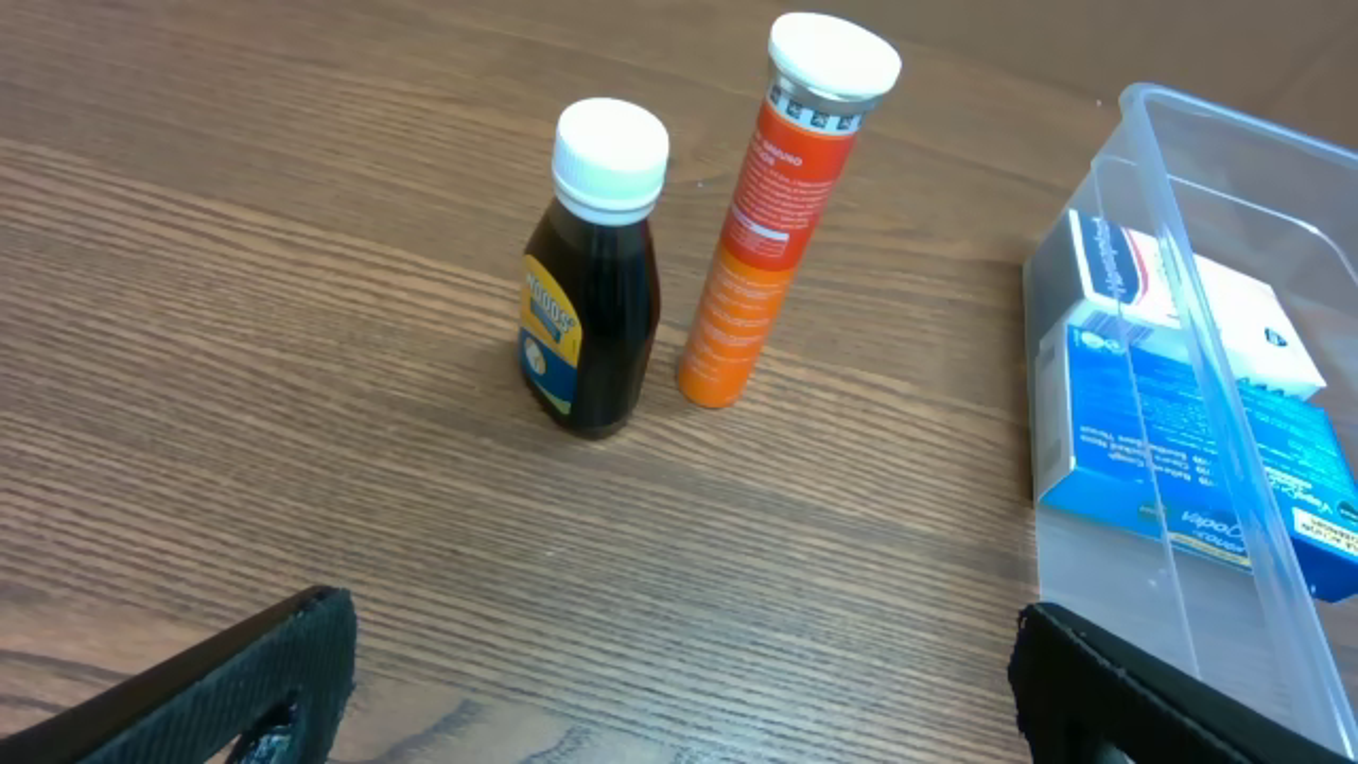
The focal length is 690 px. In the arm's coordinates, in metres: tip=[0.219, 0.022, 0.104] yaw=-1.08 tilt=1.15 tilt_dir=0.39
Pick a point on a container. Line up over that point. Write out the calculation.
Container: pixel (1274, 616)
Where the gripper would land: below the image
Offset right in the image ≈ 0.150 m
Offset up in the image ≈ 0.026 m
Image right, in the arm's axes = (cos(yaw), sin(yaw)) = (cos(-1.08), sin(-1.08)) = (0.471, -0.882)
Image up, in the arm's axes = (-sin(yaw), cos(yaw)) = (0.882, 0.471)
Move = offset right × image right + offset up × image up = 0.150 × (0.471, -0.882) + 0.026 × (0.882, 0.471) = (0.094, -0.120) m
New position = tip + move = (0.219, 0.022) + (0.094, -0.120) = (0.313, -0.098) m
Distance to move = √(0.094² + (-0.120)²) = 0.152 m
Lined up before moving (within 0.02 m)? 0.152 ≥ 0.02, so no
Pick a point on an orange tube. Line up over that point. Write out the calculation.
Orange tube: pixel (775, 213)
Where the gripper would land: below the image
Offset right in the image ≈ 0.034 m
Offset up in the image ≈ 0.131 m
Image right, in the arm's axes = (cos(yaw), sin(yaw)) = (cos(-1.08), sin(-1.08)) = (0.471, -0.882)
Image up, in the arm's axes = (-sin(yaw), cos(yaw)) = (0.882, 0.471)
Move = offset right × image right + offset up × image up = 0.034 × (0.471, -0.882) + 0.131 × (0.882, 0.471) = (0.132, 0.032) m
New position = tip + move = (0.219, 0.022) + (0.132, 0.032) = (0.351, 0.054) m
Distance to move = √(0.132² + 0.032²) = 0.136 m
Lined up before moving (within 0.02 m)? 0.136 ≥ 0.02, so no
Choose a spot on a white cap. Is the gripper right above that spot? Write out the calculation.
White cap: pixel (610, 158)
Where the gripper would land: below the image
Offset right in the image ≈ -0.017 m
Offset up in the image ≈ 0.119 m
Image right, in the arm's axes = (cos(yaw), sin(yaw)) = (cos(-1.08), sin(-1.08)) = (0.471, -0.882)
Image up, in the arm's axes = (-sin(yaw), cos(yaw)) = (0.882, 0.471)
Move = offset right × image right + offset up × image up = -0.017 × (0.471, -0.882) + 0.119 × (0.882, 0.471) = (0.097, 0.071) m
New position = tip + move = (0.219, 0.022) + (0.097, 0.071) = (0.316, 0.093) m
Distance to move = √(0.097² + 0.071²) = 0.120 m
Lined up (within 0.02 m)? 0.120 ≥ 0.02, so no
